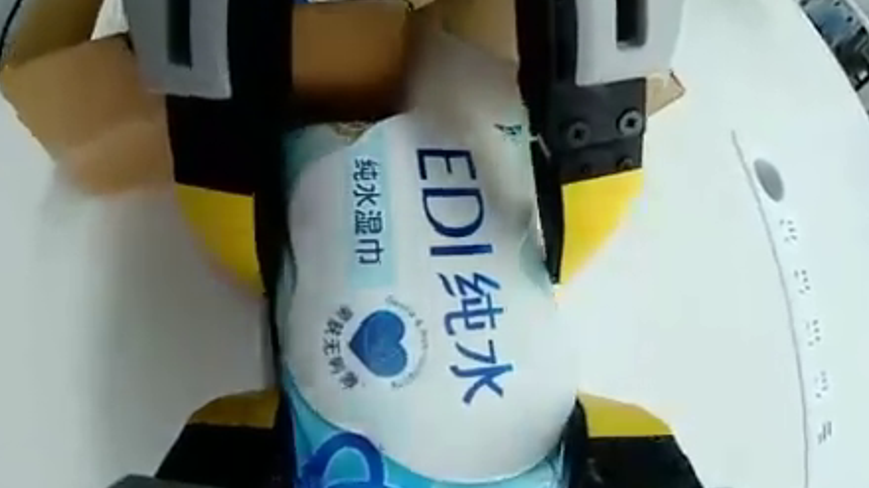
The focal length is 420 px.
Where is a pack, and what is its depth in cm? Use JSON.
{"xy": [411, 323], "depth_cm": 9.5}
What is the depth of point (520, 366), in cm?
9.4
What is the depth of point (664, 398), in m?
0.17
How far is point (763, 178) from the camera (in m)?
0.25
